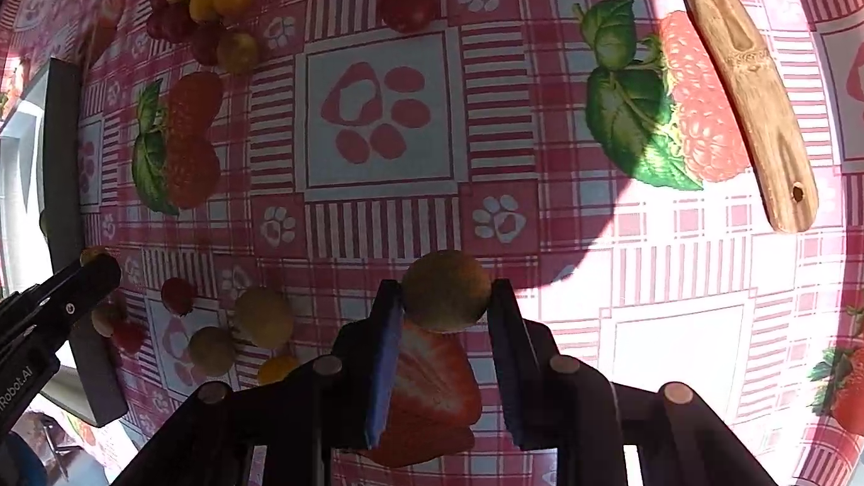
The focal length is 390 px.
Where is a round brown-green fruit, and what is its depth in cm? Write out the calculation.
Position in the image: (447, 291)
Endpoints: (403, 291), (490, 291)
Size in pixels = 490 - 403 = 87 px
Physical size: about 2.6 cm
Distance = focal length * physical size / size in pixels = 390 * 2.6 / 87 = 11.7 cm
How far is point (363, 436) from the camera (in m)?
0.060
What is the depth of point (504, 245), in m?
0.147
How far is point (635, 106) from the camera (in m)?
0.138
